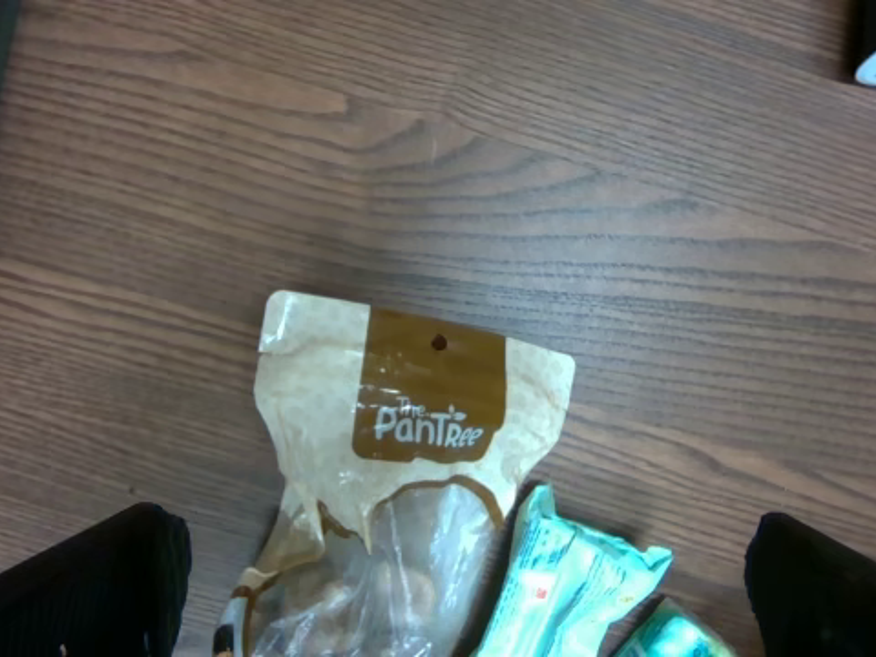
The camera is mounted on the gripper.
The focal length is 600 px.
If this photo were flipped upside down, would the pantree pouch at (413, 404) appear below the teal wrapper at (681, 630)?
yes
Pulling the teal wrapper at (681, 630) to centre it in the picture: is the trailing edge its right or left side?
right
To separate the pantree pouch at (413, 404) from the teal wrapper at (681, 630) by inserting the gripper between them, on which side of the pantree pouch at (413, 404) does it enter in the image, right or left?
right
